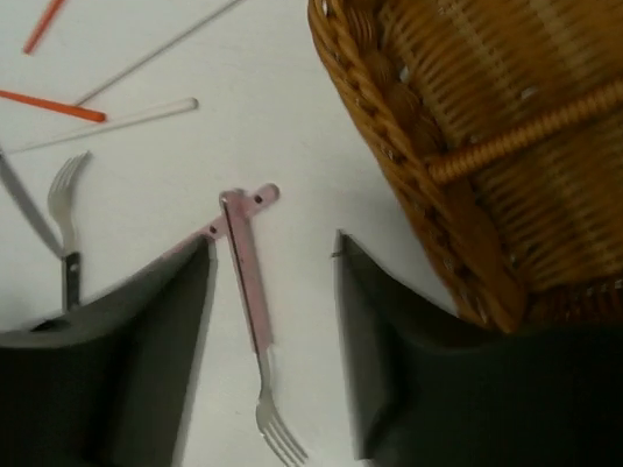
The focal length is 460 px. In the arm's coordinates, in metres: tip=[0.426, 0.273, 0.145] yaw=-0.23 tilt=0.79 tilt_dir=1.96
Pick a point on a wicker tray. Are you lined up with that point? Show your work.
Wicker tray: pixel (491, 39)
Where the gripper would land, going straight down: (396, 173)
Gap right in the image ≈ 0.041 m
Gap up in the image ≈ 0.070 m
Image right, in the arm's axes = (cos(yaw), sin(yaw)) = (cos(-0.23), sin(-0.23)) = (0.974, -0.228)
Image up, in the arm's axes = (-sin(yaw), cos(yaw)) = (0.228, 0.974)
Move = gap right × image right + gap up × image up = 0.041 × (0.974, -0.228) + 0.070 × (0.228, 0.974) = (0.056, 0.059) m
Target = tip + move = (0.426, 0.273) + (0.056, 0.059) = (0.482, 0.332) m
Distance to move = √(0.056² + 0.059²) = 0.081 m
Lined up (within 0.02 m)? 0.081 ≥ 0.02, so no
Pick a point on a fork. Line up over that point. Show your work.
Fork: pixel (278, 438)
Where the gripper would land, going straight down: (396, 173)
Gap right in the image ≈ -0.082 m
Gap up in the image ≈ -0.227 m
Image right, in the arm's axes = (cos(yaw), sin(yaw)) = (cos(-0.23), sin(-0.23)) = (0.974, -0.228)
Image up, in the arm's axes = (-sin(yaw), cos(yaw)) = (0.228, 0.974)
Move = gap right × image right + gap up × image up = -0.082 × (0.974, -0.228) + (-0.227) × (0.228, 0.974) = (-0.132, -0.202) m
Target = tip + move = (0.426, 0.273) + (-0.132, -0.202) = (0.294, 0.071) m
Distance to move = √((-0.132)² + (-0.202)²) = 0.241 m
Lined up before moving (within 0.02 m)? 0.241 ≥ 0.02, so no
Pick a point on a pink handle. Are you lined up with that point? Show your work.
Pink handle: pixel (232, 199)
Where the gripper would land, going straight down: (396, 173)
Gap right in the image ≈ -0.114 m
Gap up in the image ≈ -0.032 m
Image right, in the arm's axes = (cos(yaw), sin(yaw)) = (cos(-0.23), sin(-0.23)) = (0.974, -0.228)
Image up, in the arm's axes = (-sin(yaw), cos(yaw)) = (0.228, 0.974)
Move = gap right × image right + gap up × image up = -0.114 × (0.974, -0.228) + (-0.032) × (0.228, 0.974) = (-0.118, -0.005) m
Target = tip + move = (0.426, 0.273) + (-0.118, -0.005) = (0.308, 0.268) m
Distance to move = √((-0.118)² + (-0.005)²) = 0.118 m
Lined up (within 0.02 m)? 0.118 ≥ 0.02, so no
